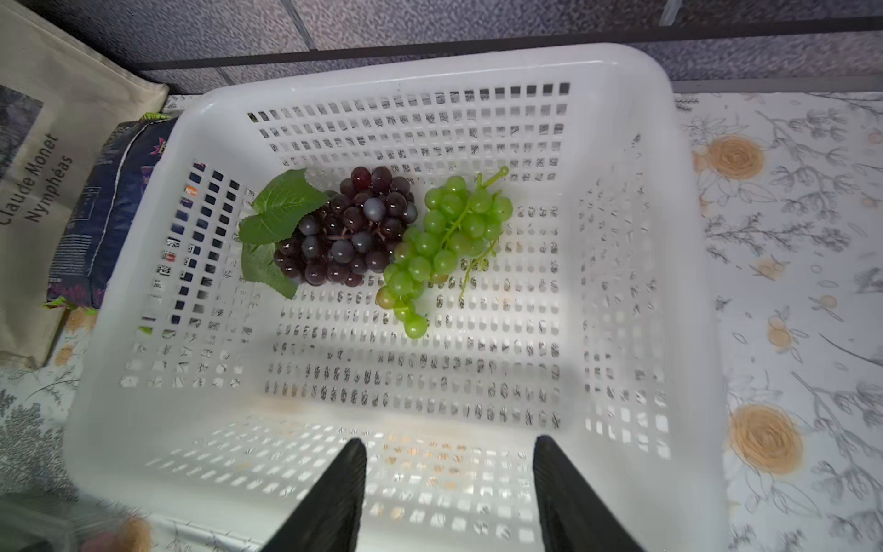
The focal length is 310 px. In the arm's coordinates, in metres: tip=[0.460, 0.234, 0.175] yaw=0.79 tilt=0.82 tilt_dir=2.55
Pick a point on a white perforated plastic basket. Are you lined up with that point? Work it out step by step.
White perforated plastic basket: pixel (687, 286)
Spot straight below the gripper: (486, 419)
Offset right in the picture ≈ 0.104 m
Offset up in the picture ≈ 0.062 m
Picture right, in the arm's axes = (cos(yaw), sin(yaw)) = (cos(0.79), sin(0.79)) = (0.704, 0.710)
Picture up, in the arm's axes = (-sin(yaw), cos(yaw)) = (-0.710, 0.704)
Move = offset right × picture right + offset up × picture up = 0.104 × (0.704, 0.710) + 0.062 × (-0.710, 0.704) = (0.029, 0.117) m
Target = tip + move = (0.460, 0.234) + (0.029, 0.117) = (0.489, 0.351) m
Distance to move = √(0.029² + 0.117²) = 0.121 m
Lined up (within 0.02 m)? 0.121 ≥ 0.02, so no
